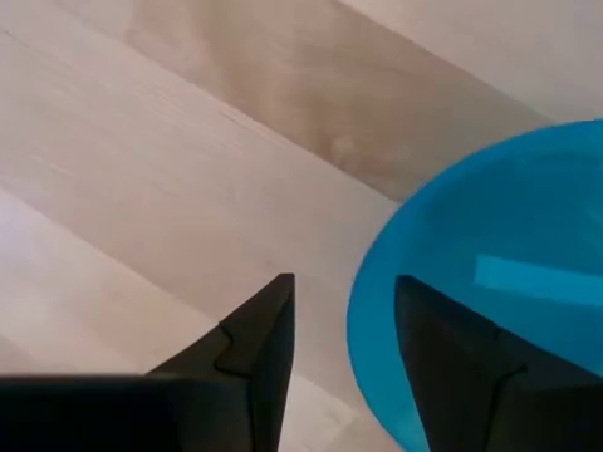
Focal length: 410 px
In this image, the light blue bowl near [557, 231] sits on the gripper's right.
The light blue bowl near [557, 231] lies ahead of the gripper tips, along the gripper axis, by 0.026 metres.
